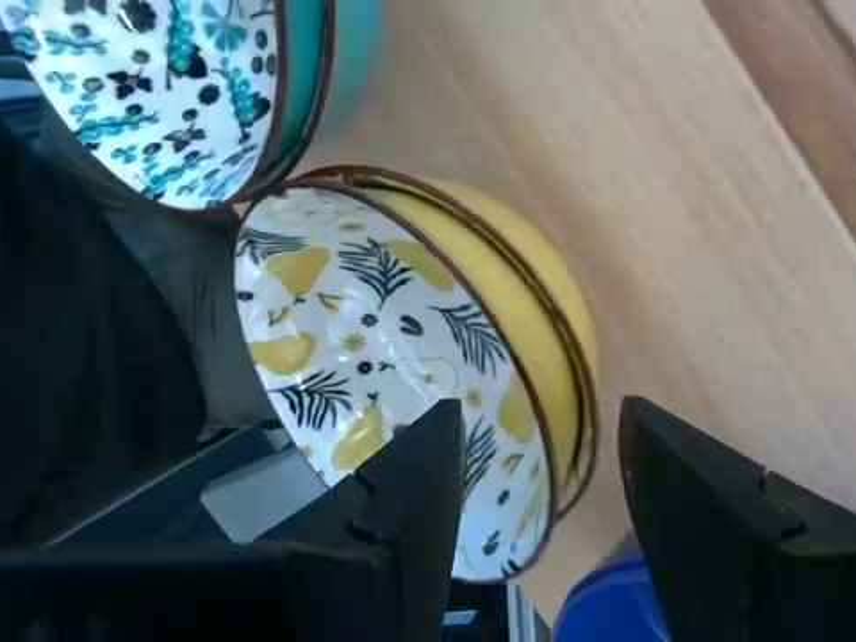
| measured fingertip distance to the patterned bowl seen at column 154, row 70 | 17.6 cm |
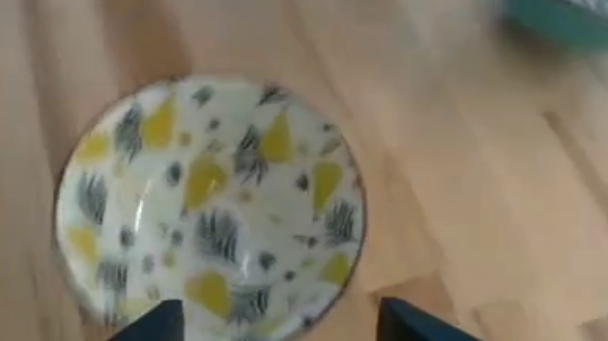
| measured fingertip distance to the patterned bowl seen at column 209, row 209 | 13.0 cm |
